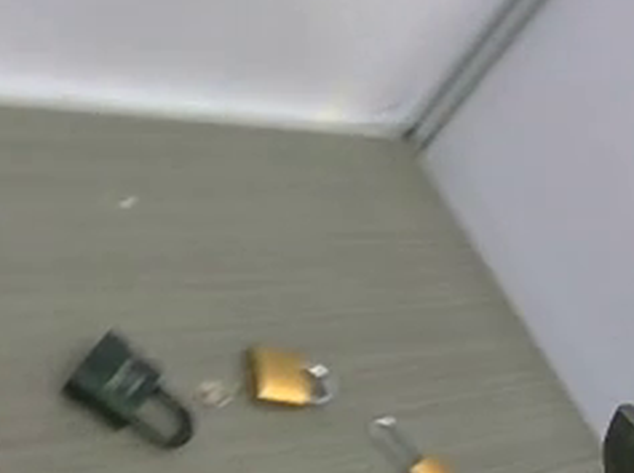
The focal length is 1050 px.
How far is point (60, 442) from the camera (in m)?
0.668
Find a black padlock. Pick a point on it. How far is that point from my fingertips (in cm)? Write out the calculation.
Where the fingertips would meet: at (294, 418), depth ≈ 14.9 cm
Black padlock: at (116, 386), depth ≈ 68.8 cm
Ahead = object depth − fingertip depth = 68.8 − 14.9 = 53.9 cm
Right of the fingertips ≈ -12.5 cm
Down from the fingertips ≈ 4.0 cm
Straight-line distance = √(ahead² + right² + down²) = √(53.9² + (-12.5)² + 4.0²) = 55.5 cm
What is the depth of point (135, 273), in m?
0.799
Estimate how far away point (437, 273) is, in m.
1.013
